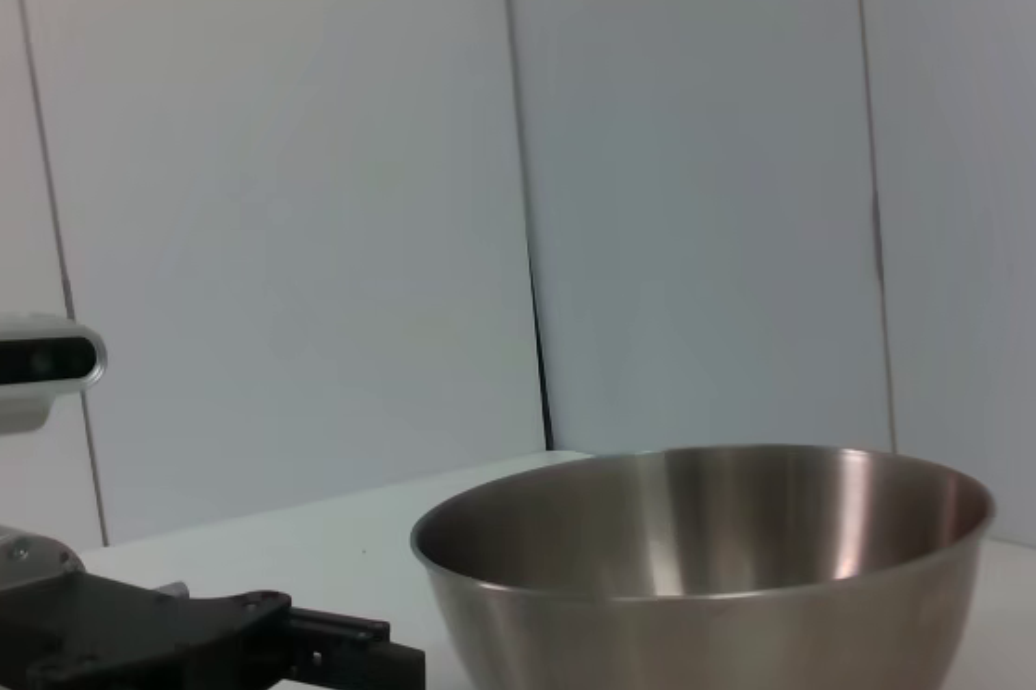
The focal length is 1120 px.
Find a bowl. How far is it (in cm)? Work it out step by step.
Location: (700, 638)
Opposite edges: (450, 633), (967, 612)
Apparent size = sqrt((967 - 450)^2 + (633 - 612)^2) = 517 px
Physical size ≈ 18.0 cm
Distance = focal length * physical size / apparent size = 1120 * 18.0 / 517 = 39.0 cm
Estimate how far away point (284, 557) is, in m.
0.788
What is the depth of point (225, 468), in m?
0.917
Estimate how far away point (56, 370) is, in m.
0.385
